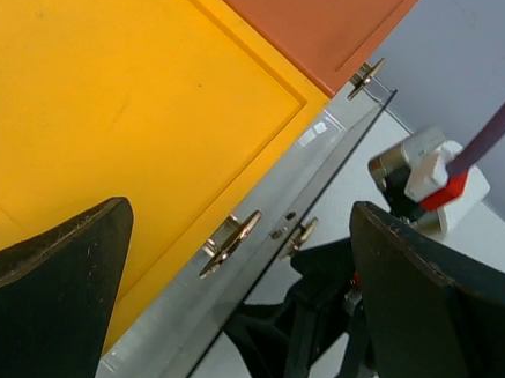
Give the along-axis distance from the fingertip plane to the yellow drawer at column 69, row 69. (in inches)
2.3 inches
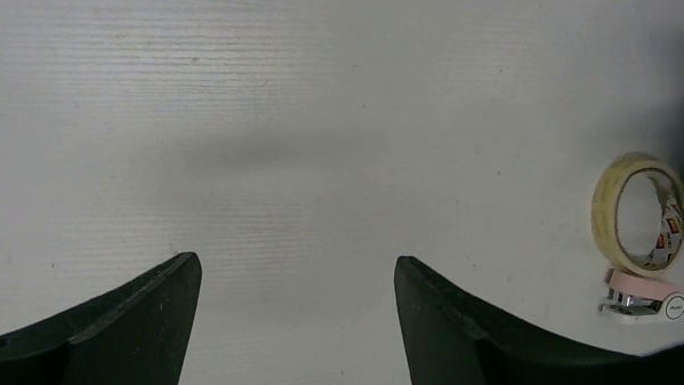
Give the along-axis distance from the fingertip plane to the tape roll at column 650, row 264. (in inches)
4.7 inches
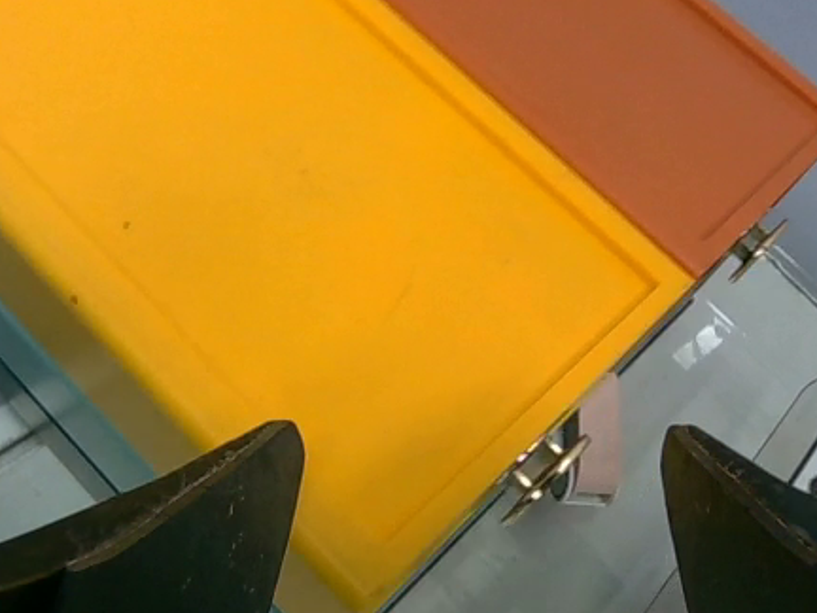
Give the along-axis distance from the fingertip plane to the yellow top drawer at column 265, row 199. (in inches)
3.9 inches
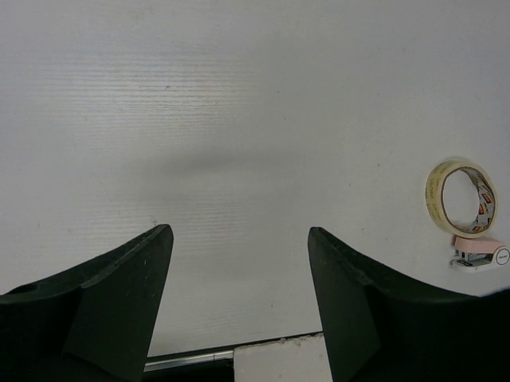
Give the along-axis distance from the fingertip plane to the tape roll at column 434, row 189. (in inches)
5.8 inches
